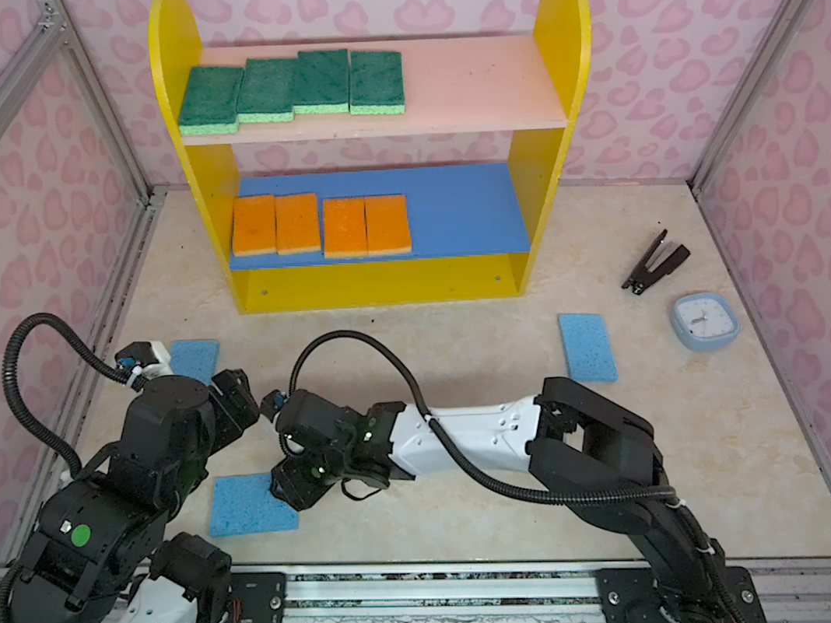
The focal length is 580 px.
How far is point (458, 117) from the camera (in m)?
0.747
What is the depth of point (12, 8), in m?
0.874
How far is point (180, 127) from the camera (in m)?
0.715
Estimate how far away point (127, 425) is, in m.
0.495
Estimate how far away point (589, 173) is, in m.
1.258
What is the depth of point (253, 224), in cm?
95.4
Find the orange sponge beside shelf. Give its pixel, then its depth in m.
(388, 229), 0.950 m
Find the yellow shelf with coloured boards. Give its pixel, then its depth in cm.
(432, 165), 121.8 cm
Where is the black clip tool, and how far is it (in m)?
(643, 276), 1.050 m
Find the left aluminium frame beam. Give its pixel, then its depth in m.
(17, 78), 0.826 m
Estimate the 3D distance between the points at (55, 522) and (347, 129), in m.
0.500
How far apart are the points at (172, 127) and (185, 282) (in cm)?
45.2
